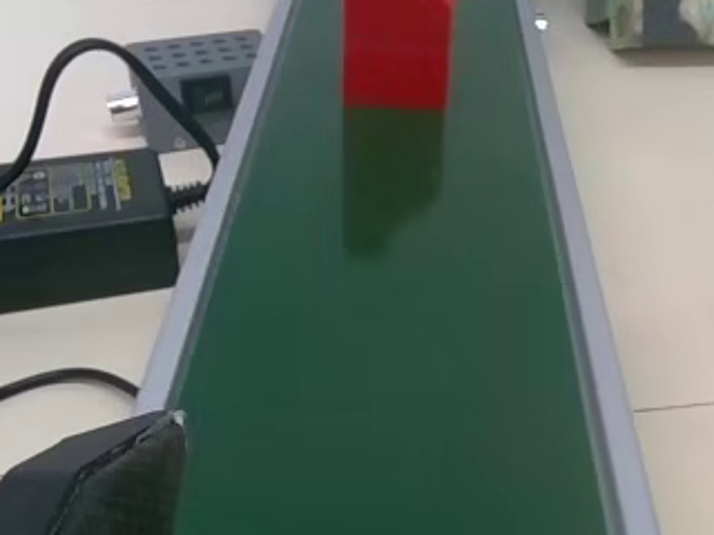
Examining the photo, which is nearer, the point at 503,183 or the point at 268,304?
the point at 268,304

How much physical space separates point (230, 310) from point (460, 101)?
121 mm

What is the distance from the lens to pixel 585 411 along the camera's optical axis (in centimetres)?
17.3

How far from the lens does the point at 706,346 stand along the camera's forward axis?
0.292 m

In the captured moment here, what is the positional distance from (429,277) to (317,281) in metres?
0.026

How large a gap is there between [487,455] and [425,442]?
0.012 metres

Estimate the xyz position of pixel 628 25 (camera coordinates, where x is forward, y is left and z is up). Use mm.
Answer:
(466, -142, 127)

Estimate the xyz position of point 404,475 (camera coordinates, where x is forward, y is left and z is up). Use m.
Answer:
(0.160, -0.009, -0.039)

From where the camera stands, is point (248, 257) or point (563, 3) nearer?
point (248, 257)

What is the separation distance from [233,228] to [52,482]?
0.156m

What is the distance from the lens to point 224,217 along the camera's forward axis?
23.3cm

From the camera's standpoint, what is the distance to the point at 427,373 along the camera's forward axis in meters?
0.183

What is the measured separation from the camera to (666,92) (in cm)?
44.7

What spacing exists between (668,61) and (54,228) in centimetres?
33.4

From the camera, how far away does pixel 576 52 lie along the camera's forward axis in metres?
0.483

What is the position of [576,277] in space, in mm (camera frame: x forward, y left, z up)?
(210, -53, -3)

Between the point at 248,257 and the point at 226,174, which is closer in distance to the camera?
the point at 248,257

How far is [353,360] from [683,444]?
0.125 meters

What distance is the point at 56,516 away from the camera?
7.1cm

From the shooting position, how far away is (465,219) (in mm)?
231

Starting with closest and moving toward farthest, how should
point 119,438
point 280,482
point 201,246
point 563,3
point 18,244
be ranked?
point 119,438 < point 280,482 < point 201,246 < point 18,244 < point 563,3

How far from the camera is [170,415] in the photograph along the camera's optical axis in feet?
0.333

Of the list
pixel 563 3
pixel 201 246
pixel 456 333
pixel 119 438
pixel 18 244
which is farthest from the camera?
pixel 563 3
